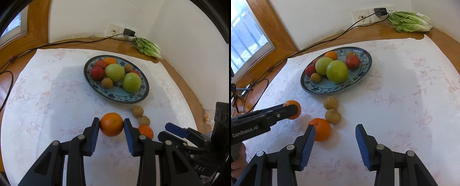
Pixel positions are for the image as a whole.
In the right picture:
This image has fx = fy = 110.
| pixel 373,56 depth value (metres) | 0.26 |
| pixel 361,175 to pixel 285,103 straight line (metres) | 0.16 |
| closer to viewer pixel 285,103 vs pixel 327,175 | pixel 327,175 |
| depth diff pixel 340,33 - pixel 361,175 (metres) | 0.37 |
